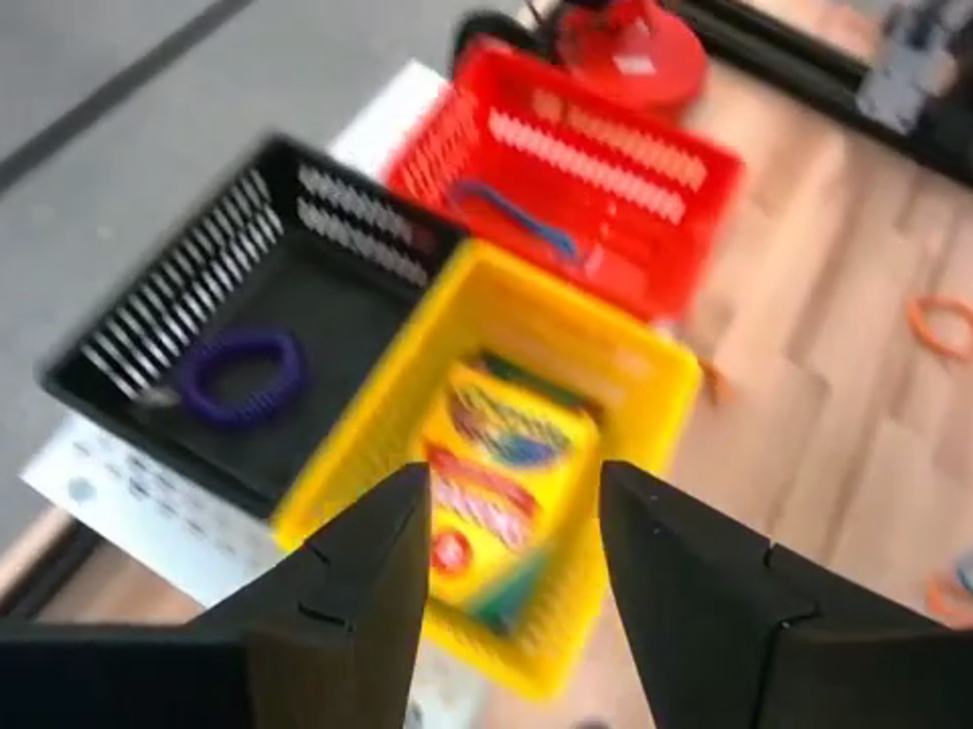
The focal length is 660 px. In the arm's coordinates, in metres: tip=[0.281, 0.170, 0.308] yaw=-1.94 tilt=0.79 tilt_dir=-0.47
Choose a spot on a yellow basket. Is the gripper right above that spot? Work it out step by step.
Yellow basket: pixel (497, 306)
Spot straight below the gripper: (448, 596)
Offset right in the image ≈ 0.021 m
Offset up in the image ≈ 0.127 m
Image right, in the arm's axes = (cos(yaw), sin(yaw)) = (cos(-1.94), sin(-1.94)) = (-0.361, -0.933)
Image up, in the arm's axes = (-sin(yaw), cos(yaw)) = (0.933, -0.361)
Move = offset right × image right + offset up × image up = 0.021 × (-0.361, -0.933) + 0.127 × (0.933, -0.361) = (0.111, -0.065) m
Target = tip + move = (0.281, 0.170) + (0.111, -0.065) = (0.392, 0.105) m
Distance to move = √(0.111² + (-0.065)²) = 0.129 m
Lined up (within 0.02 m)? 0.129 ≥ 0.02, so no
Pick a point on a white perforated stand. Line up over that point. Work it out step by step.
White perforated stand: pixel (177, 527)
Spot straight below the gripper: (448, 596)
Offset right in the image ≈ -0.114 m
Offset up in the image ≈ 0.030 m
Image right, in the arm's axes = (cos(yaw), sin(yaw)) = (cos(-1.94), sin(-1.94)) = (-0.361, -0.933)
Image up, in the arm's axes = (-sin(yaw), cos(yaw)) = (0.933, -0.361)
Move = offset right × image right + offset up × image up = -0.114 × (-0.361, -0.933) + 0.030 × (0.933, -0.361) = (0.069, 0.096) m
Target = tip + move = (0.281, 0.170) + (0.069, 0.096) = (0.350, 0.266) m
Distance to move = √(0.069² + 0.096²) = 0.118 m
Already lined up (within 0.02 m)? 0.118 ≥ 0.02, so no
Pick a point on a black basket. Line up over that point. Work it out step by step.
Black basket: pixel (303, 254)
Spot straight below the gripper: (448, 596)
Offset right in the image ≈ -0.075 m
Offset up in the image ≈ 0.171 m
Image right, in the arm's axes = (cos(yaw), sin(yaw)) = (cos(-1.94), sin(-1.94)) = (-0.361, -0.933)
Image up, in the arm's axes = (-sin(yaw), cos(yaw)) = (0.933, -0.361)
Move = offset right × image right + offset up × image up = -0.075 × (-0.361, -0.933) + 0.171 × (0.933, -0.361) = (0.187, 0.008) m
Target = tip + move = (0.281, 0.170) + (0.187, 0.008) = (0.468, 0.178) m
Distance to move = √(0.187² + 0.008²) = 0.187 m
Already lined up (within 0.02 m)? 0.187 ≥ 0.02, so no
